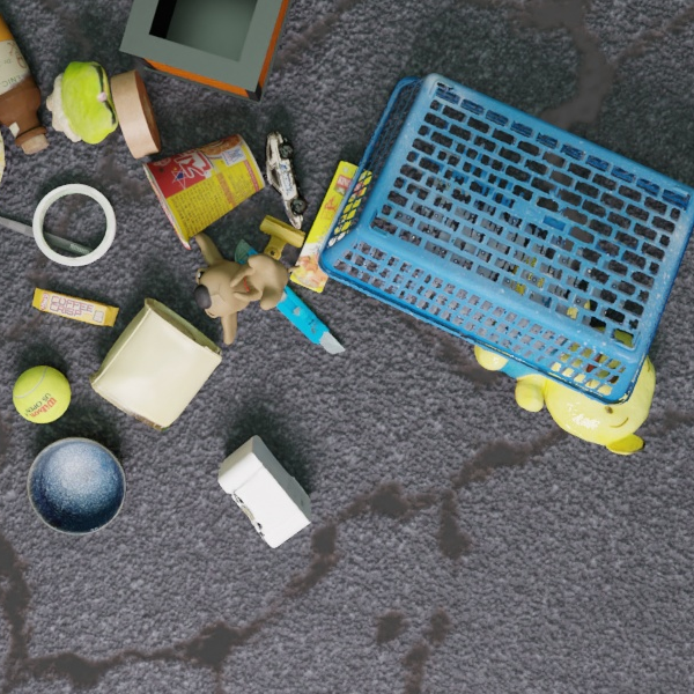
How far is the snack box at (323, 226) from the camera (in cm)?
120.5
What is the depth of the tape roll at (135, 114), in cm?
117.3
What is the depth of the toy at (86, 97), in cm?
117.9
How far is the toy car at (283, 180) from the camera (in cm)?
119.3
